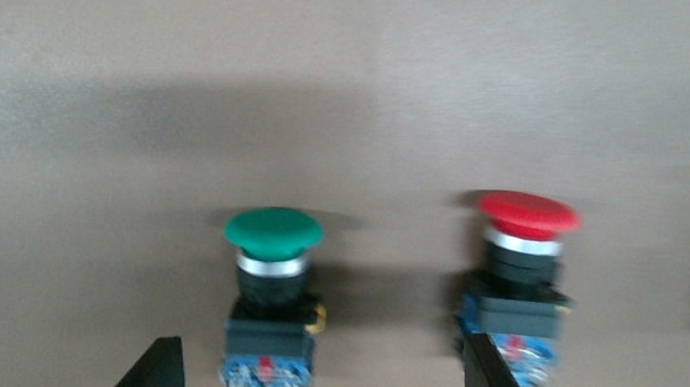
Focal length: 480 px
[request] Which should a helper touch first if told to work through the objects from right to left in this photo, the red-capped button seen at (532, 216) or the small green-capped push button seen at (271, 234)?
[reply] the red-capped button
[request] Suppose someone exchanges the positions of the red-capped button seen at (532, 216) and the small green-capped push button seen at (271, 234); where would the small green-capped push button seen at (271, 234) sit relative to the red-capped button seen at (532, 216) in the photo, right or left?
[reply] right
